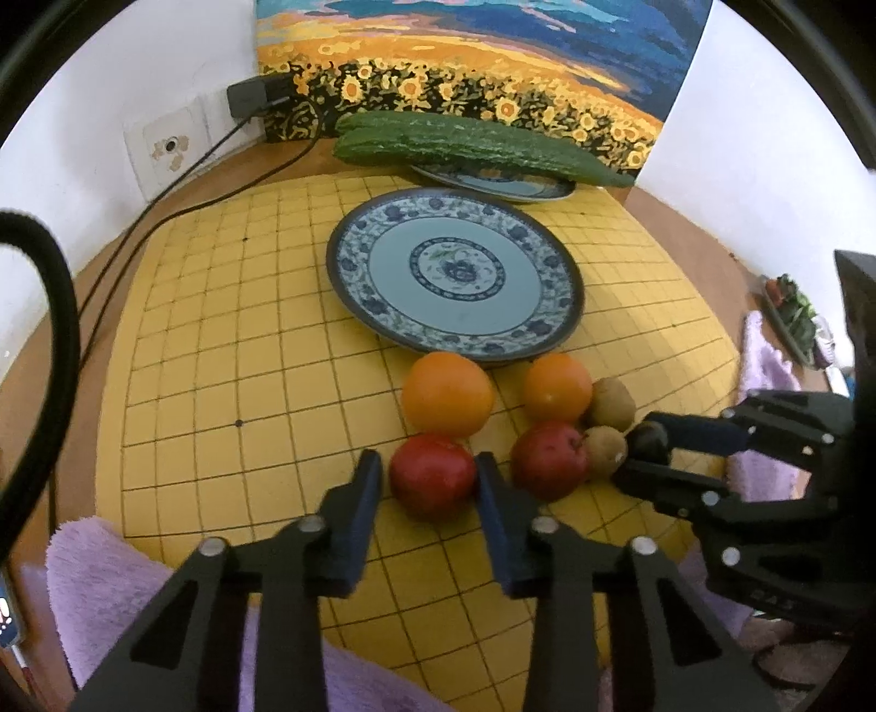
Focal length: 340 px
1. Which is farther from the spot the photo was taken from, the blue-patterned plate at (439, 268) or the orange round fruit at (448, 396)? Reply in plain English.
Between the blue-patterned plate at (439, 268) and the orange round fruit at (448, 396), the greater distance from the camera belongs to the blue-patterned plate.
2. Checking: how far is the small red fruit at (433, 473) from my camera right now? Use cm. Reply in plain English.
Seen from the camera, the small red fruit at (433, 473) lies at a depth of 10.1 centimetres.
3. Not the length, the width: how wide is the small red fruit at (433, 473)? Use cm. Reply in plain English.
To fit around the small red fruit at (433, 473), the fingers should spread 2.8 centimetres.
